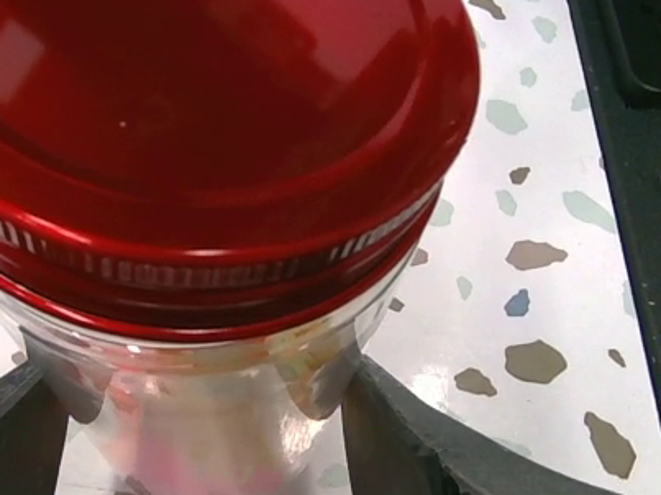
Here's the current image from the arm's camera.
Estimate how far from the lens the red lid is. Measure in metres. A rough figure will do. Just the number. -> 0.06
